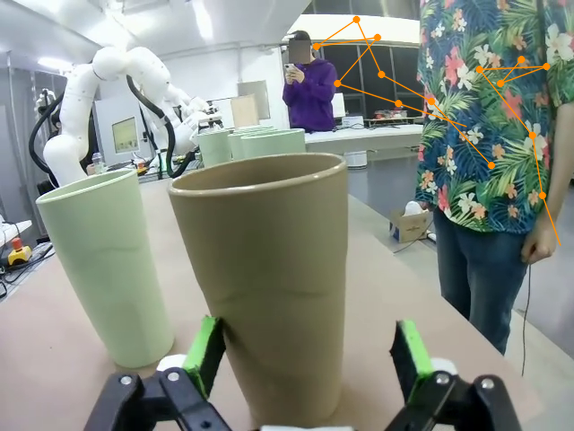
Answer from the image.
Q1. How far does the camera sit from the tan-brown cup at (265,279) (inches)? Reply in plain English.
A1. I'd say 4 inches.

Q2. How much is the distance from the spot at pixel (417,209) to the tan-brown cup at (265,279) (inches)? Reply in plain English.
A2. Estimated: 100 inches.

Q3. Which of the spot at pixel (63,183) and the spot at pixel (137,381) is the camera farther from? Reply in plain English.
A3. My answer is the spot at pixel (63,183).

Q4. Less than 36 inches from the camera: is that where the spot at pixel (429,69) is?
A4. Yes

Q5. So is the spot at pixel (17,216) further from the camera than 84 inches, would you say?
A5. Yes

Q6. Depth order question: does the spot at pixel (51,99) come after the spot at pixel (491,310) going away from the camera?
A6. Yes

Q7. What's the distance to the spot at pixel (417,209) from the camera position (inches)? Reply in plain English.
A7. 95 inches or so.

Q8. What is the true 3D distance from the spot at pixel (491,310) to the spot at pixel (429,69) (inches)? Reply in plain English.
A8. Best guess: 23 inches.

